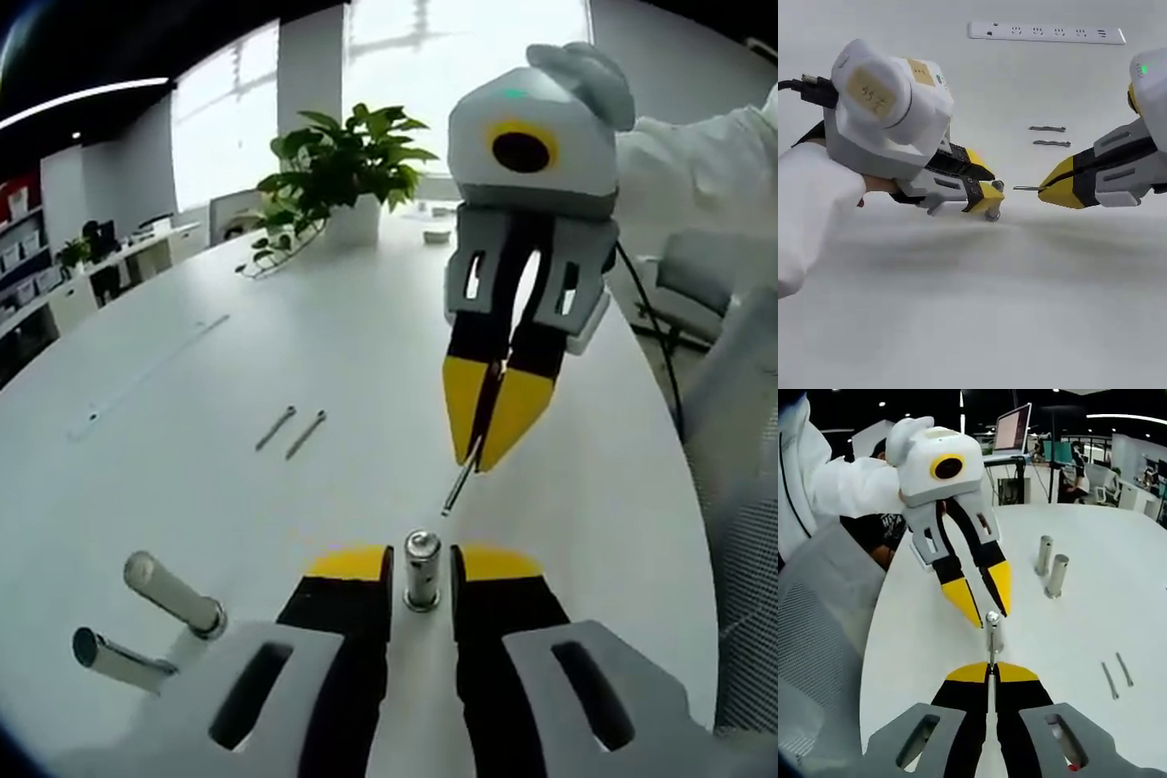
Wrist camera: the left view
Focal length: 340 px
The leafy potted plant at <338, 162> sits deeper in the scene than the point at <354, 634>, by 22.4 inches.
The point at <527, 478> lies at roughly 8.3 inches from the camera.
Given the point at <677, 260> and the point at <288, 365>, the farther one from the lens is the point at <677, 260>.
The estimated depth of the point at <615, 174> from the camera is 3.8 inches.
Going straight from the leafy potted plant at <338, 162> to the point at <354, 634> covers 31.4 inches.
